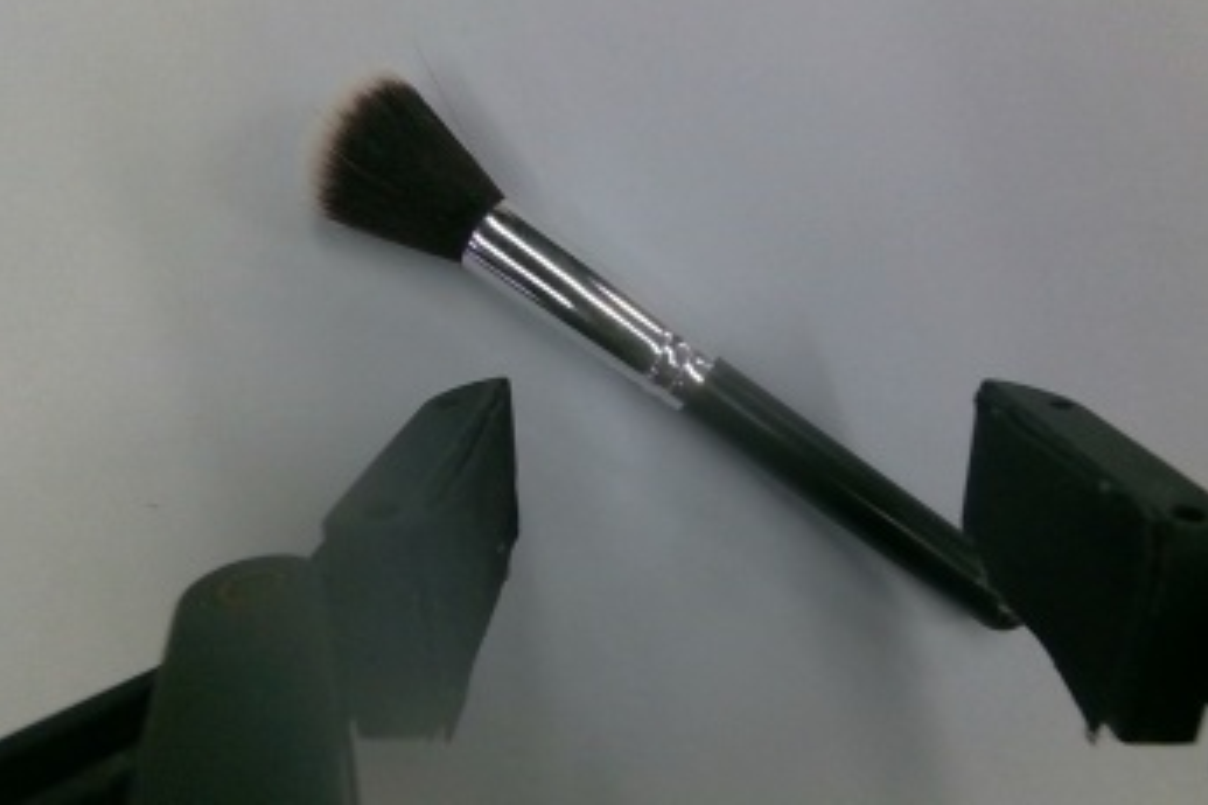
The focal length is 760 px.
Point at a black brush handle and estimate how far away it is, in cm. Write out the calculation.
Pixel: (730, 404)
Opposite edges: (841, 524), (878, 473)
Apparent size = sqrt((878 - 841)^2 + (524 - 473)^2) = 63 px
True size: about 1.1 cm
Distance = focal length * true size / apparent size = 760 * 1.1 / 63 = 13.3 cm
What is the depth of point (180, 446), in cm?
14.0
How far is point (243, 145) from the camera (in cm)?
14.0
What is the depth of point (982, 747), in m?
0.148
